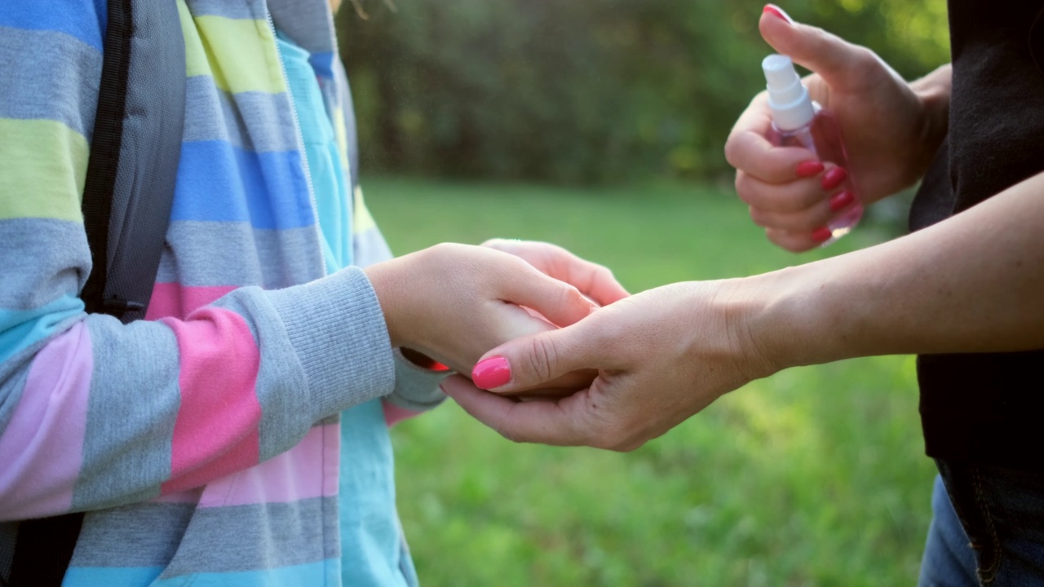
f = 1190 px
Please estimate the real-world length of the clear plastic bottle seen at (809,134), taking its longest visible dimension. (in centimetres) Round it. Probably 12 centimetres.
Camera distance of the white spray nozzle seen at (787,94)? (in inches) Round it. 28 inches from the camera.
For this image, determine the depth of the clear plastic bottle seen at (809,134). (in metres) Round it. Roughly 0.74 metres from the viewpoint.
